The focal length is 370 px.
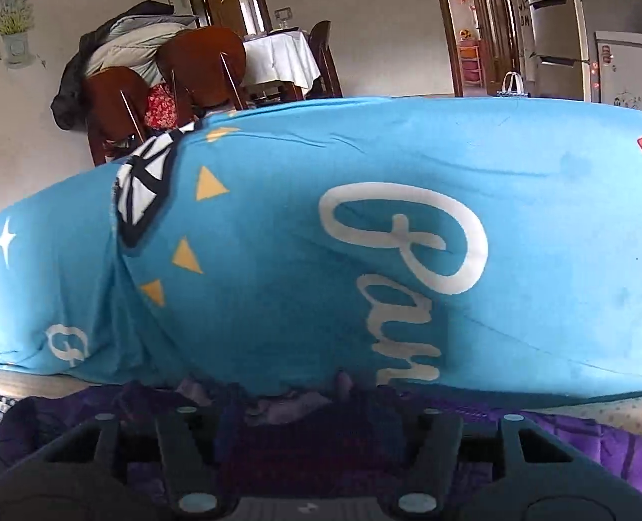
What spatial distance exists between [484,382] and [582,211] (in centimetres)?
11.0

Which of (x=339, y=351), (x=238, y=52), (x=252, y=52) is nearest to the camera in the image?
(x=339, y=351)

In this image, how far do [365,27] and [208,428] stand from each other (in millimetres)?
3928

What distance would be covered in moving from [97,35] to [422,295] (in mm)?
1529

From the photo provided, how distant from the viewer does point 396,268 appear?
18.6 centimetres

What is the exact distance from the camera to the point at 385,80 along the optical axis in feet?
11.143

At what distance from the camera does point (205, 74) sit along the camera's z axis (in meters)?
1.255

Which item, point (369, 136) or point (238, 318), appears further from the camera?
point (238, 318)

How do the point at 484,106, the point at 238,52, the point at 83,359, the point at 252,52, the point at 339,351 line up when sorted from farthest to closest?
the point at 252,52, the point at 238,52, the point at 83,359, the point at 339,351, the point at 484,106

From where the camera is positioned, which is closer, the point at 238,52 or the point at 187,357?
the point at 187,357

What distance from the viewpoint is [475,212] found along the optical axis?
17.2 cm

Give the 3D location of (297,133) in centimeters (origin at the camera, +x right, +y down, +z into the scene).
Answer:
(-1.2, -6.9, 19.4)

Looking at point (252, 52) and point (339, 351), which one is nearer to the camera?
point (339, 351)

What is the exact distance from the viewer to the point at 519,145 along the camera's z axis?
162mm

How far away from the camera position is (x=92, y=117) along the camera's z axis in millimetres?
1286

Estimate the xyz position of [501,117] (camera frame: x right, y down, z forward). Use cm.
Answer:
(9.3, -7.6, 16.7)

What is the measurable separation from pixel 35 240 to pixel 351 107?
277 millimetres

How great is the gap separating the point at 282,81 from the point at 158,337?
1573mm

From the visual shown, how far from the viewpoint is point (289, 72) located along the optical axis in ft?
4.987

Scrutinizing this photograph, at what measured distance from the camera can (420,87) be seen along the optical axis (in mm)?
3394

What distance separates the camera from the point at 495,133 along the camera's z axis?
0.546 feet

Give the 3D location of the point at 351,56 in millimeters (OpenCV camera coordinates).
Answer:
(320, -2054, 3344)

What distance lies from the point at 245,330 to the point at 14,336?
303mm
